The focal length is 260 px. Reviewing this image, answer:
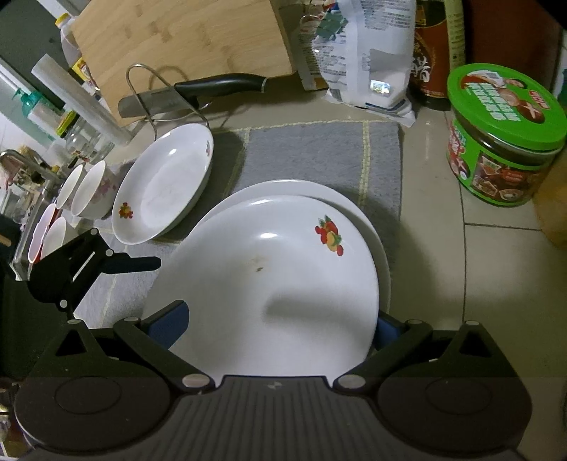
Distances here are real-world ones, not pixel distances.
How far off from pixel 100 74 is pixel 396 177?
477mm

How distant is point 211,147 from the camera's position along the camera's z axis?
0.273m

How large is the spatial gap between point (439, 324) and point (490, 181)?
109 millimetres

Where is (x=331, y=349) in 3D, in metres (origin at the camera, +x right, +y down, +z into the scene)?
(0.030, 0.055, 0.126)

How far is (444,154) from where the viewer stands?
0.193 meters

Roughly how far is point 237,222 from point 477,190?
0.186 m

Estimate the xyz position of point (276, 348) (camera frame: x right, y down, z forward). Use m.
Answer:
(0.002, 0.064, 0.149)

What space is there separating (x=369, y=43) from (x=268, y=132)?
156 millimetres

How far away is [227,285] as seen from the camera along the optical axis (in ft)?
0.595

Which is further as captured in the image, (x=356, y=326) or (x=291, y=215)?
(x=291, y=215)

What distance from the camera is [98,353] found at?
2.32 inches

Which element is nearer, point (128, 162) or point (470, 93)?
point (470, 93)

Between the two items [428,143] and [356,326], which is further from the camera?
[428,143]

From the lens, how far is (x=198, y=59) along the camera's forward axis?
0.261m

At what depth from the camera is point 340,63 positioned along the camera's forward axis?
0.692ft

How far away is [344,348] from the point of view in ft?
0.386

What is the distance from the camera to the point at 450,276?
15.6cm
